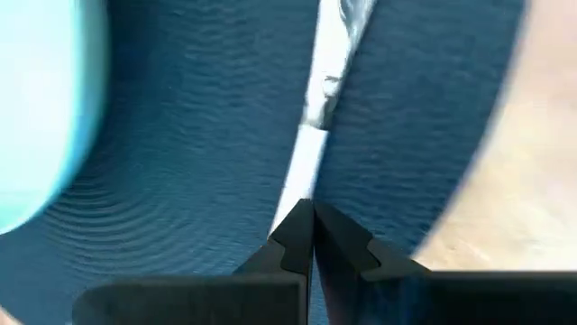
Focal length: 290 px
[request] depth check: the spot at x=235, y=229 beyond the spot at x=305, y=97?
[reply] Yes.
[request] How far is the spot at x=545, y=15 from me, looking through this camera (cm)?
[reply] Roughly 8.5 cm.
[request] Straight-line distance, the utensil at x=315, y=135 to the spot at x=235, y=51 (cm)?
[reply] Roughly 4.5 cm.
[request] Please report the distance between the lens and the utensil at x=315, y=135. In cm, please.
[reply] Roughly 10.7 cm.
[request] Which is the closer of the two, the spot at x=87, y=167 or the spot at x=224, y=68?
[reply] The spot at x=224, y=68.
[request] If I'm looking through this camera, how far away is the spot at x=228, y=118 (cm)?
[reply] Roughly 11.9 cm.
[request] How far is the spot at x=87, y=167 away from the spot at x=545, y=15 (cm)?
[reply] Roughly 19.6 cm.
[request] Is the spot at x=235, y=51 in excess of 20 cm from the lens?
[reply] No.
